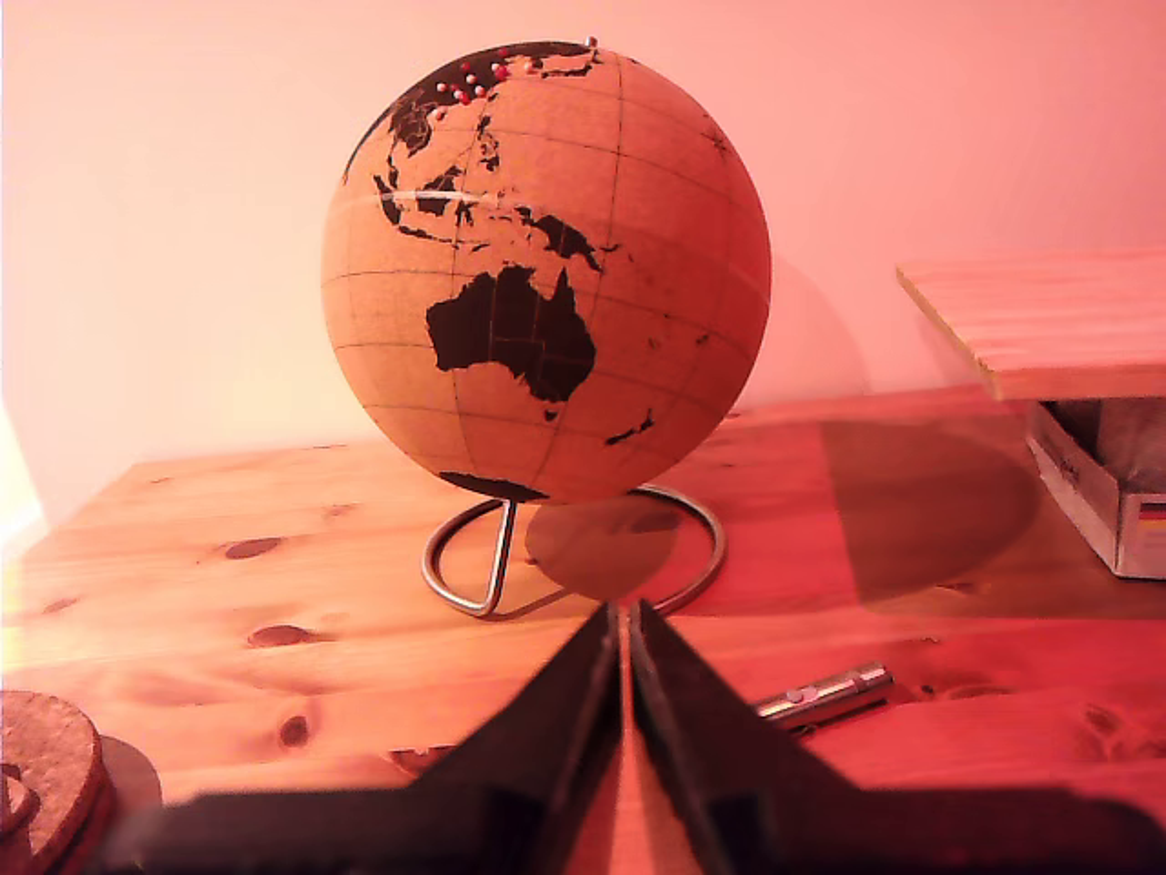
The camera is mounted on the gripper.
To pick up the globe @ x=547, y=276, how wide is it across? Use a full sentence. The globe @ x=547, y=276 is approximately 0.225 m in width.
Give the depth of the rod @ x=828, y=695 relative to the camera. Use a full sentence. The rod @ x=828, y=695 sits 0.377 m from the camera.
